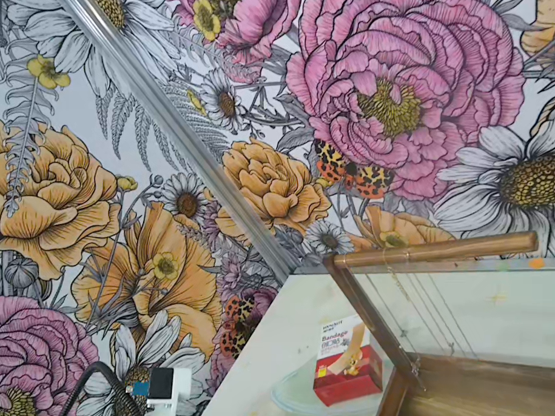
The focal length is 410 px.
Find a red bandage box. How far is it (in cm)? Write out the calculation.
Position in the image: (348, 370)
Opposite edges: (333, 322), (354, 397)
Apparent size = √((354 − 333)² + (397 − 322)²) = 78 px
Physical size ≈ 12.5 cm
Depth = focal length × physical size / apparent size = 410 × 12.5 / 78 = 65.7 cm
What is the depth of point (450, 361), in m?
0.575
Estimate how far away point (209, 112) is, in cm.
86.5
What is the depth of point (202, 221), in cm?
96.6
